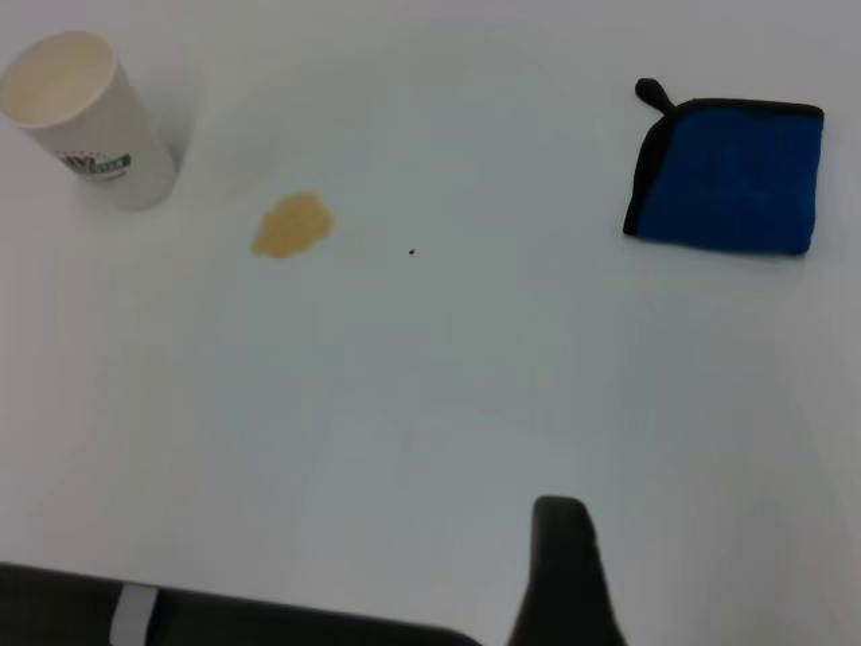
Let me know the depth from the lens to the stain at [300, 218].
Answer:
60.2 centimetres.
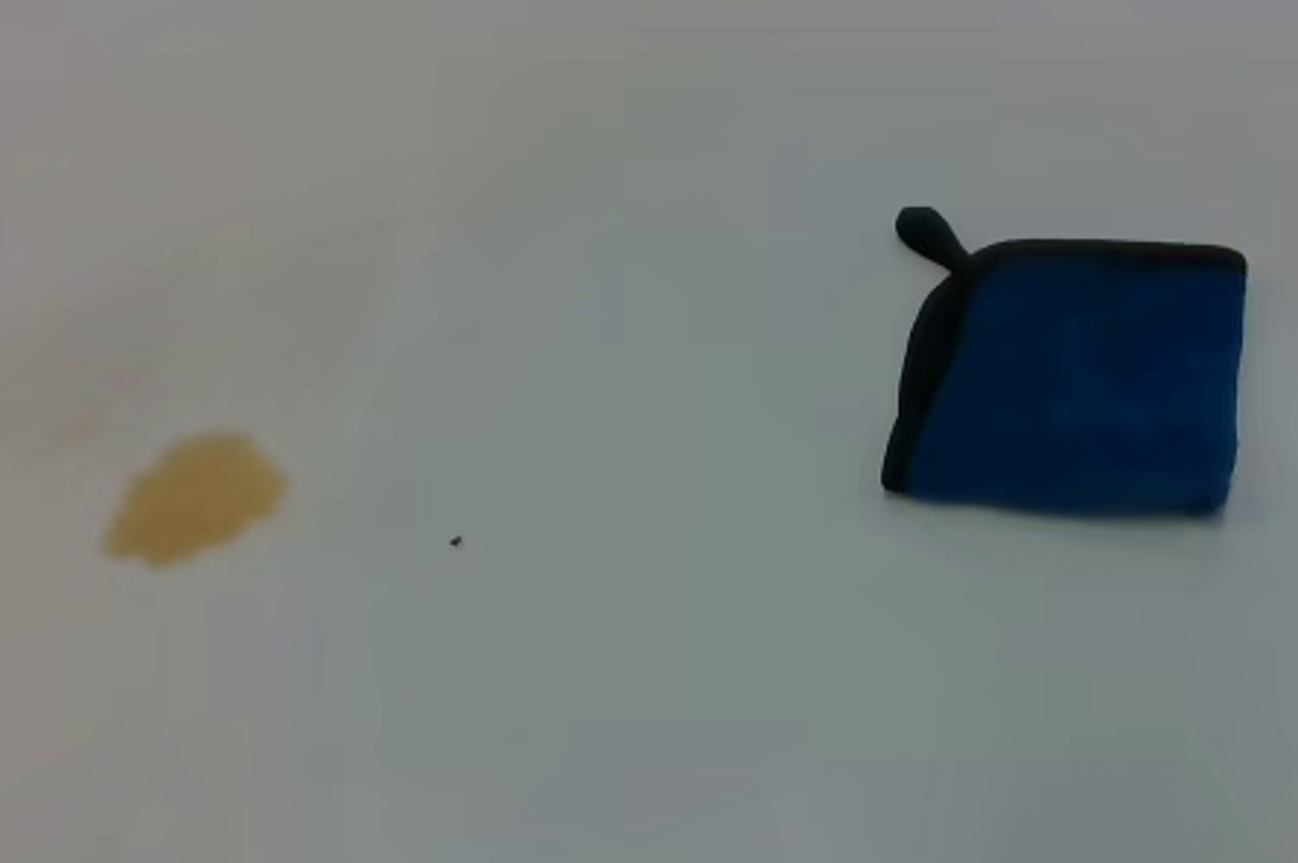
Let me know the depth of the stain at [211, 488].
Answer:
61.8 centimetres.
